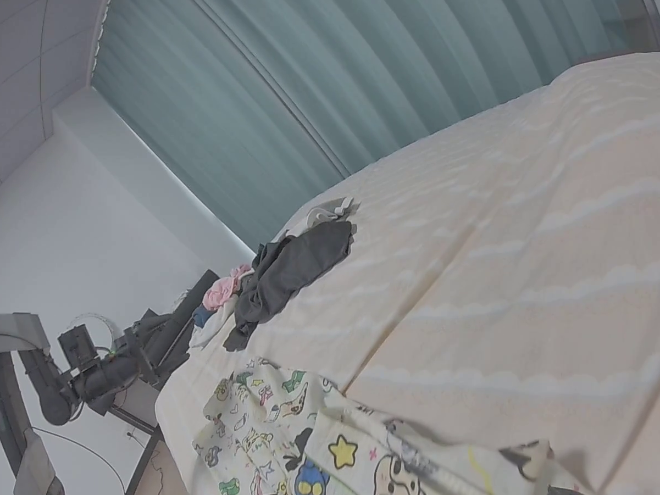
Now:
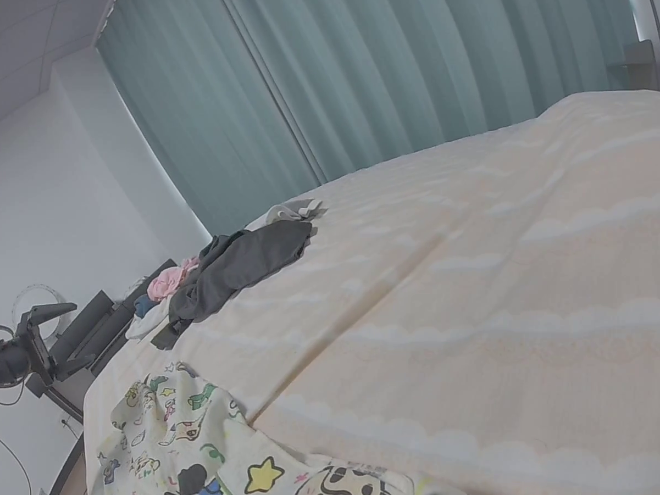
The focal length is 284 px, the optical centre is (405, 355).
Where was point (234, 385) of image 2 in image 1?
[321, 367]
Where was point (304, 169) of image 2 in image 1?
[326, 166]
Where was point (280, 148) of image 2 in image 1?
[298, 149]
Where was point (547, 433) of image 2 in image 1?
[561, 364]
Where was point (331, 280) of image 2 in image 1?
[385, 273]
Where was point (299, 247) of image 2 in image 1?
[345, 245]
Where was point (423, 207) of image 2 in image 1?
[453, 198]
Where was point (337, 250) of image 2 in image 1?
[382, 245]
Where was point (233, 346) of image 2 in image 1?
[309, 338]
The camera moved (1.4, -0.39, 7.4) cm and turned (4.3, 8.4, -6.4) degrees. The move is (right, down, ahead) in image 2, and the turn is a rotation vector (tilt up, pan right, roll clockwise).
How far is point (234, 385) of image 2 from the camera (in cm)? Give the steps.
Same point in image 1: (321, 367)
Lens distortion: too large to triangulate
Depth by eye ~ 27.9 cm
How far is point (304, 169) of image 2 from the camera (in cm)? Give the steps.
Same point in image 1: (326, 166)
Lens distortion: too large to triangulate
Depth by eye ~ 152.0 cm
